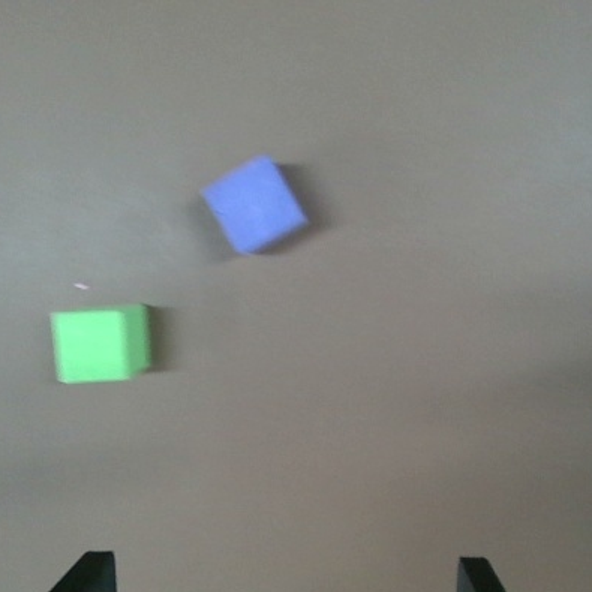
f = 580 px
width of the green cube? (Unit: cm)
8.2
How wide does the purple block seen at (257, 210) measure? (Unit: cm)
6.3
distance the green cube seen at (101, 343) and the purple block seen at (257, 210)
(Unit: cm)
17.4
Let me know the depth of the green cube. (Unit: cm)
49.2
